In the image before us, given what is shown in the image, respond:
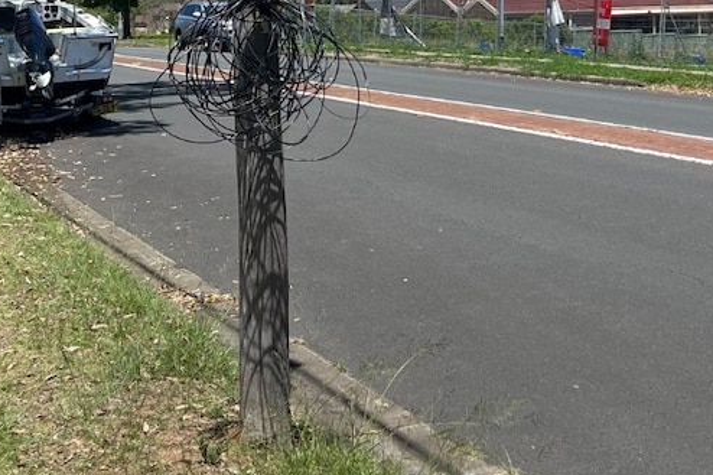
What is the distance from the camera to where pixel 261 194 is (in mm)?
4727

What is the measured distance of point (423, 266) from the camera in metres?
8.45

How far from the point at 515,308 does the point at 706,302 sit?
1.17 meters

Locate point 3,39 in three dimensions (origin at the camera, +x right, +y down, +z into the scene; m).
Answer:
(-4.44, -2.49, 14.89)

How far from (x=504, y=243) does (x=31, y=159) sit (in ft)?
23.7

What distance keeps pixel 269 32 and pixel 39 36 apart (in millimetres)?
11375

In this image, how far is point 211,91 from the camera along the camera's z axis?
4734 millimetres

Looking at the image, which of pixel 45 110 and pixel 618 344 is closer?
pixel 618 344

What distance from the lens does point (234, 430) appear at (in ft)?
16.4

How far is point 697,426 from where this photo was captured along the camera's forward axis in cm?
554

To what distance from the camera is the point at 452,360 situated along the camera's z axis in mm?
6490

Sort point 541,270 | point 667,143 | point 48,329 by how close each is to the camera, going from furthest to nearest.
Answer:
point 667,143 > point 541,270 > point 48,329

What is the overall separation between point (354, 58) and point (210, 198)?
240 inches

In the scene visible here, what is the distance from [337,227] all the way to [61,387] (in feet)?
14.9

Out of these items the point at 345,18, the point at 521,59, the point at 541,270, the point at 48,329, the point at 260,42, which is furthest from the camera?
the point at 345,18

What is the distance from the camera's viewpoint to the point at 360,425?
541 centimetres

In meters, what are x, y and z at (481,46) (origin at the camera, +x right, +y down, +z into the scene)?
(3.66, -5.59, 35.10)

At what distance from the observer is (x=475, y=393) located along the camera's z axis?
599cm

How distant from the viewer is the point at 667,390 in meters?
5.99

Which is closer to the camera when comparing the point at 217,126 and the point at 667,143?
the point at 217,126

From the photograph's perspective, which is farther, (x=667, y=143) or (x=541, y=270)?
(x=667, y=143)

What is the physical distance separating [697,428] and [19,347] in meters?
3.32

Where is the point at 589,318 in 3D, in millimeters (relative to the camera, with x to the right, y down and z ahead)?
(1381, 478, 7158)
